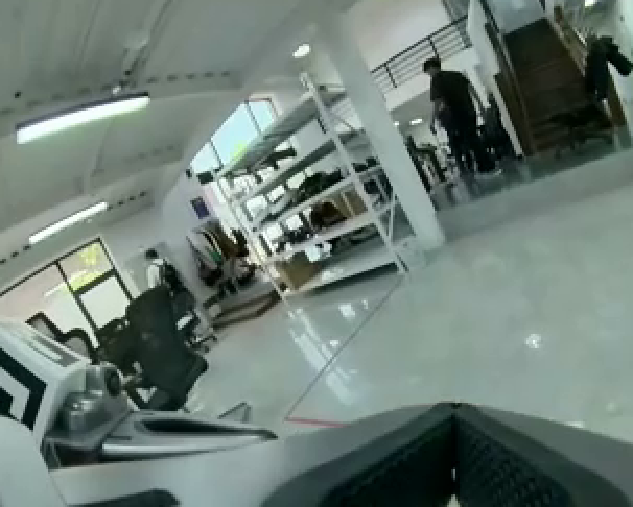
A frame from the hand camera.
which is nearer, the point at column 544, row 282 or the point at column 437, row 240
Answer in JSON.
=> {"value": "point at column 544, row 282"}
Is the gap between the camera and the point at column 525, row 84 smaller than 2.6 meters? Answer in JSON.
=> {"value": false}
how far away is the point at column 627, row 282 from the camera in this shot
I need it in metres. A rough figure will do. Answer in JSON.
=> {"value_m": 0.9}
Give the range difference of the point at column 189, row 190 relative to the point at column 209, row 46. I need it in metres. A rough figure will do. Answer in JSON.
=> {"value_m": 4.1}
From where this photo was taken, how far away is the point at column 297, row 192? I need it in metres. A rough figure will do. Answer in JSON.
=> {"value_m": 3.5}
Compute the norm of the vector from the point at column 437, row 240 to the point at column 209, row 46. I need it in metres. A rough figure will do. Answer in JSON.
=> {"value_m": 3.1}
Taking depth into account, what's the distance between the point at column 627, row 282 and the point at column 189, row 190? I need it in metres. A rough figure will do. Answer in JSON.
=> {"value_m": 7.6}
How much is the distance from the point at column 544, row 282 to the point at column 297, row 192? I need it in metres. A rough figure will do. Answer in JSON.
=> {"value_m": 2.7}
